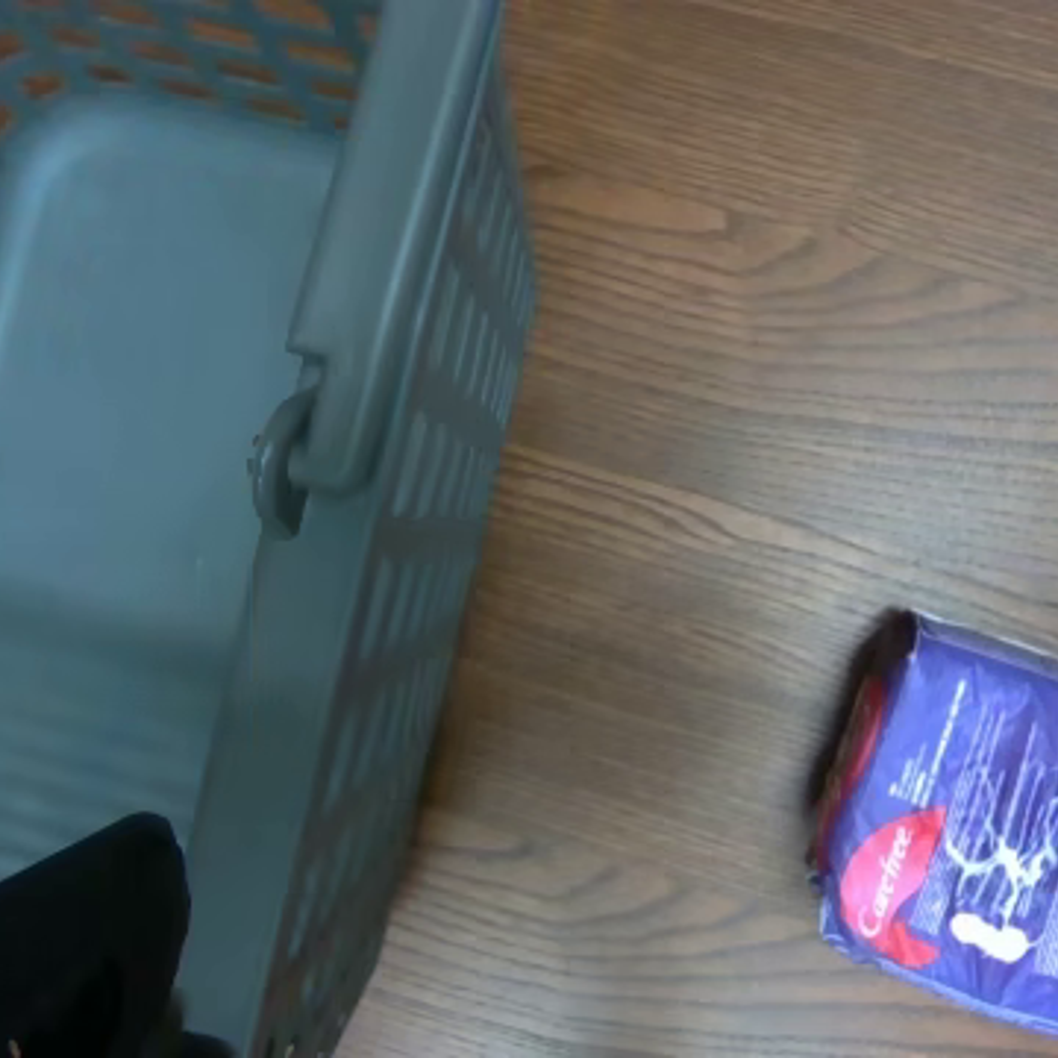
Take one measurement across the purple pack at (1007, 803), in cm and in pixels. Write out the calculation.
Physical span ≈ 12.8 cm
Edge pixels: (949, 994), (1051, 659)
Span in pixels = √((1051 − 949)² + (994 − 659)²) = 350 px
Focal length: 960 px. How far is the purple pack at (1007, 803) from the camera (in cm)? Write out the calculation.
Depth = focal length × physical span / span in pixels = 960 × 12.8 / 350 = 35.1 cm
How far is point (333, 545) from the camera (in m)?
0.14
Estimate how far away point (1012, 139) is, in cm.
41.3
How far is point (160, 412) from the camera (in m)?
0.42
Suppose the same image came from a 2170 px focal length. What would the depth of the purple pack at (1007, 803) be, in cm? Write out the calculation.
Depth = focal length × physical span / span in pixels = 2170 × 12.8 / 350 = 79.4 cm
